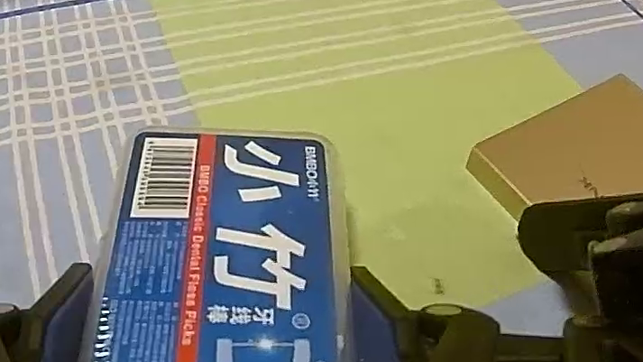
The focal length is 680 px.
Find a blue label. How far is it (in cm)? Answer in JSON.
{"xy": [215, 309], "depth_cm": 12.8}
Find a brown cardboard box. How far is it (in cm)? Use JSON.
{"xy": [606, 142], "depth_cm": 20.1}
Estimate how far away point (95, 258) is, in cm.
17.8
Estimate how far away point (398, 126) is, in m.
0.220
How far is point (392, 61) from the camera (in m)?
0.247
